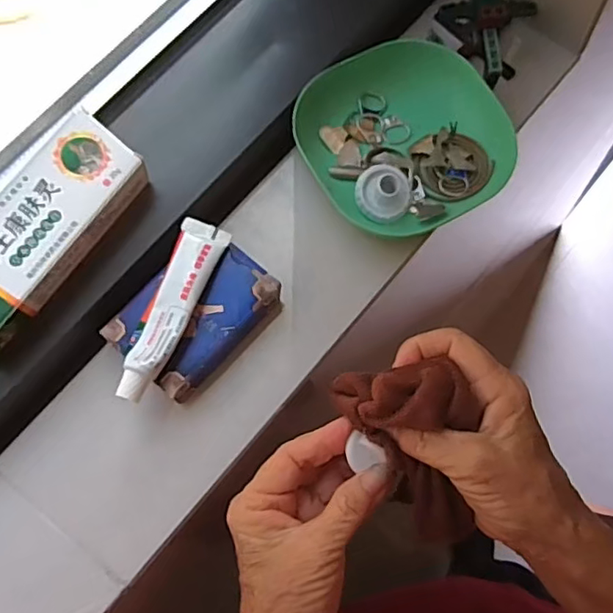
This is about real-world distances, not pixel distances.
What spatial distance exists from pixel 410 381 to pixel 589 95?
183.0 centimetres

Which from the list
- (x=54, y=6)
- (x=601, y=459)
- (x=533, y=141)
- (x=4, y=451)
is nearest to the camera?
(x=4, y=451)

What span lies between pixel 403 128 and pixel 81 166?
8.09 inches

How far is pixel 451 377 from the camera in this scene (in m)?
0.277

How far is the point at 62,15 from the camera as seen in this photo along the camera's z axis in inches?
82.93

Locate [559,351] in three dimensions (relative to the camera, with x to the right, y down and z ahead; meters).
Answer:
(0.586, 0.104, 1.295)

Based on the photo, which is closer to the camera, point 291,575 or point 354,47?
point 291,575

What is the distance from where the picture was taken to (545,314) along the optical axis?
1321mm

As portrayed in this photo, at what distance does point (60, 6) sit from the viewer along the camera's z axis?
2.139 metres

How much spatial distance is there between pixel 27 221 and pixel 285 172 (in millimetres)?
188

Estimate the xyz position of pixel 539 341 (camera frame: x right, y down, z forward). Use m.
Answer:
(0.549, 0.083, 1.326)

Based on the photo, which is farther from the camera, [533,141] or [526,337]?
[533,141]

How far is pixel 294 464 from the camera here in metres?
0.300

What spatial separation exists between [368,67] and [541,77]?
12.4cm

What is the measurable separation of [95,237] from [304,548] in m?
0.208

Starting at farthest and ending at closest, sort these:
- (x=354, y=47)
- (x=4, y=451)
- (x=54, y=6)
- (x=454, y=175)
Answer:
(x=54, y=6) → (x=354, y=47) → (x=454, y=175) → (x=4, y=451)

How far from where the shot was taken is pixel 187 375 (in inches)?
12.93

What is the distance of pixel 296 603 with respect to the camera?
0.872 ft

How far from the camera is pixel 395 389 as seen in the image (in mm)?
272

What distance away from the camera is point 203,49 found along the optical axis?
15.50 inches

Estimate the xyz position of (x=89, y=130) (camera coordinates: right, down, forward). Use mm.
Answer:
(-119, -95, 340)

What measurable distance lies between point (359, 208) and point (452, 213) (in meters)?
0.060

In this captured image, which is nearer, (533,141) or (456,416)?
(456,416)
